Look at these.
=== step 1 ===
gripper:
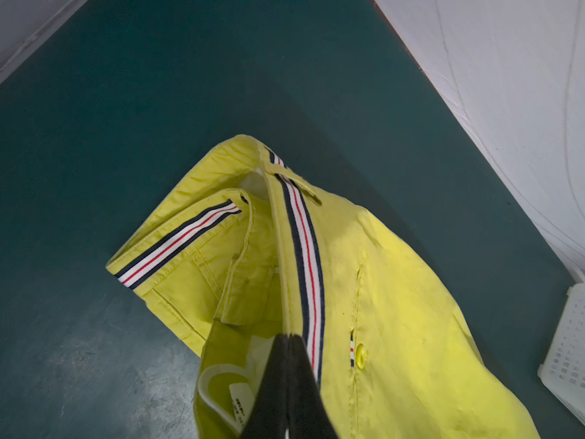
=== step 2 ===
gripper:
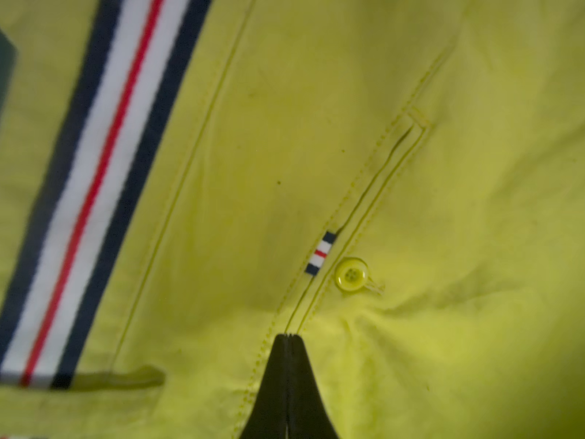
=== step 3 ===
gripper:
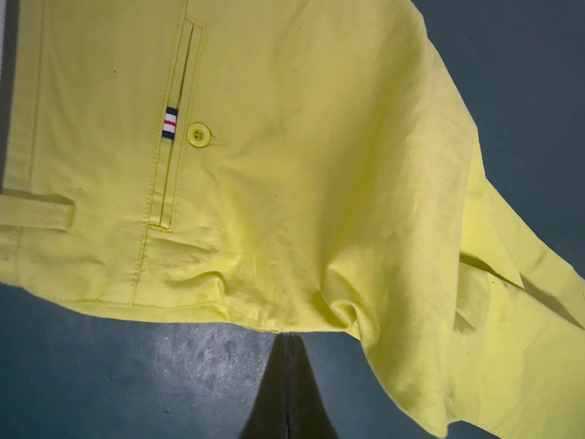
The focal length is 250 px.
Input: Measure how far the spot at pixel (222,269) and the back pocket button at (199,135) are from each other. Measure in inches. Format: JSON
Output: {"estimate_in": 3.6}
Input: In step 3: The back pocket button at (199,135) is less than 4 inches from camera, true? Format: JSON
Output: {"estimate": false}
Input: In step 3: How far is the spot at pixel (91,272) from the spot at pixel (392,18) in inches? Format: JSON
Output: {"estimate_in": 10.5}
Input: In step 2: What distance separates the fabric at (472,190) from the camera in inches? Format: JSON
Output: {"estimate_in": 4.3}
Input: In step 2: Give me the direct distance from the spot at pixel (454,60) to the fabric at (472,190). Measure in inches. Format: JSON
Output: {"estimate_in": 2.0}
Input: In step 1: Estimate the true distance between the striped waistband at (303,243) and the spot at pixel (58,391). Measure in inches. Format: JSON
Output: {"estimate_in": 10.0}
